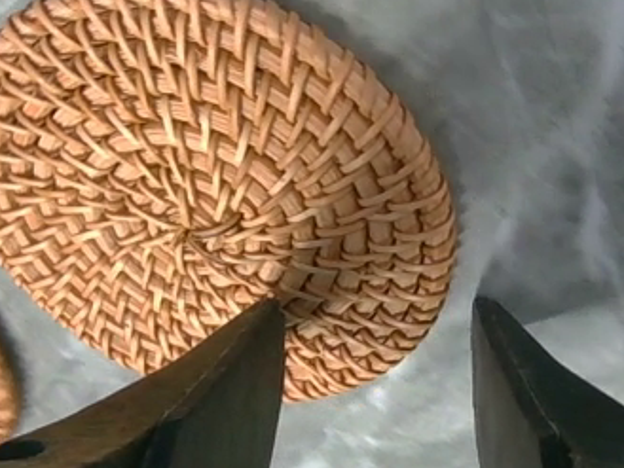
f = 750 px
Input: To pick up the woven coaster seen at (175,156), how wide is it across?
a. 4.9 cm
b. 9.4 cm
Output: b
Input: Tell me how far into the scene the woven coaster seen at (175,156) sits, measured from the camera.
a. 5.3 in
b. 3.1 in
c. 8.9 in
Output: a
